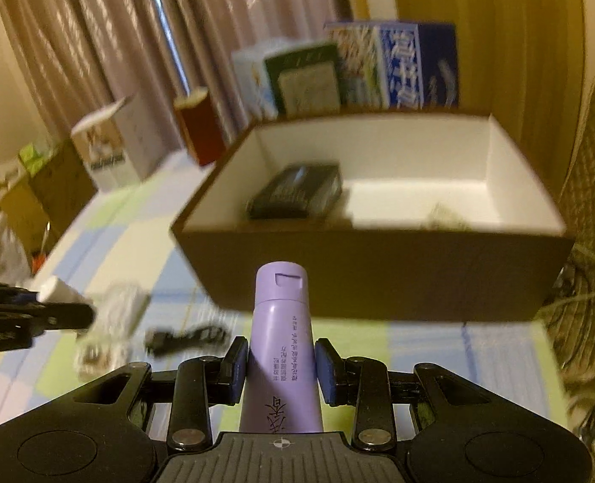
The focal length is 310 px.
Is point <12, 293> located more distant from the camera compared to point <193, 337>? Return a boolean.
False
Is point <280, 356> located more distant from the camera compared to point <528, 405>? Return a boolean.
False
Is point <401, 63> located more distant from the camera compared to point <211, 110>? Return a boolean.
False
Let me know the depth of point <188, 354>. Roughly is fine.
Roughly 12 inches
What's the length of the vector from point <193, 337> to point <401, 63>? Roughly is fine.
Roughly 19 inches
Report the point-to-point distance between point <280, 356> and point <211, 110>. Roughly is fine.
Roughly 22 inches
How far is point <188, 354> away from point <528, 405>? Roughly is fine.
Roughly 13 inches
